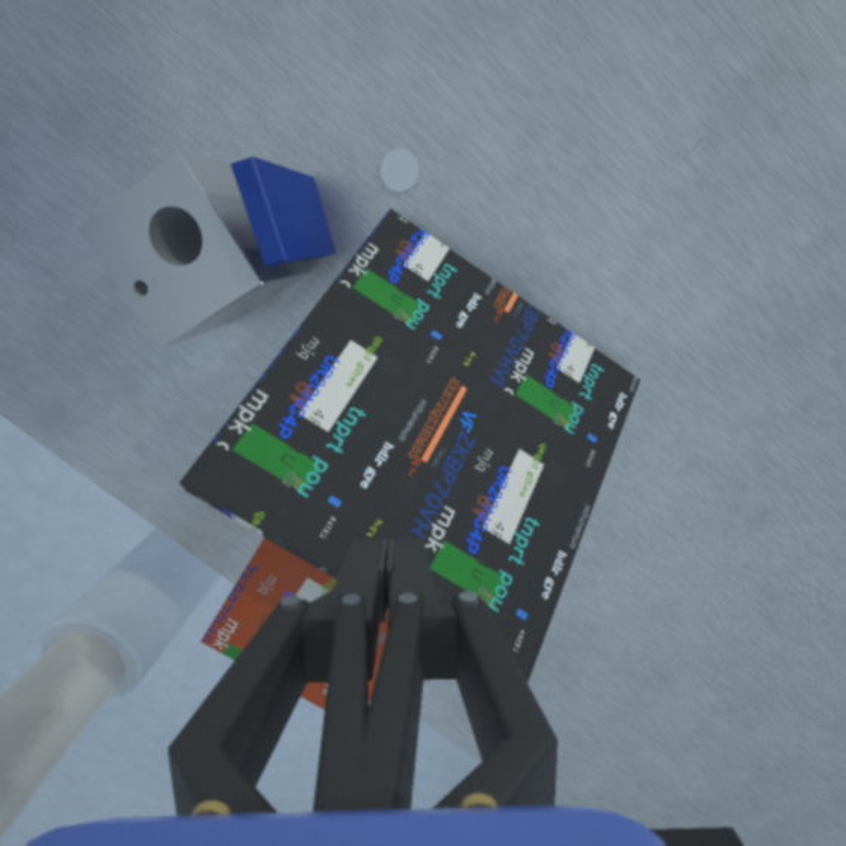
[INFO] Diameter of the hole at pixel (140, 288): 0.8 cm
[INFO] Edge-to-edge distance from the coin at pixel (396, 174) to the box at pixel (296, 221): 3.8 cm
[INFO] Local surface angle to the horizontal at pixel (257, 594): 0 degrees
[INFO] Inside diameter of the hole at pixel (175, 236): 2.7 cm
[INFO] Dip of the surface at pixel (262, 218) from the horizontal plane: 2 degrees
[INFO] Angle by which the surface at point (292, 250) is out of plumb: 0 degrees
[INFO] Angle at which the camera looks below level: 69 degrees
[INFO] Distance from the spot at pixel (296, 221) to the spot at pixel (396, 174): 7.3 cm
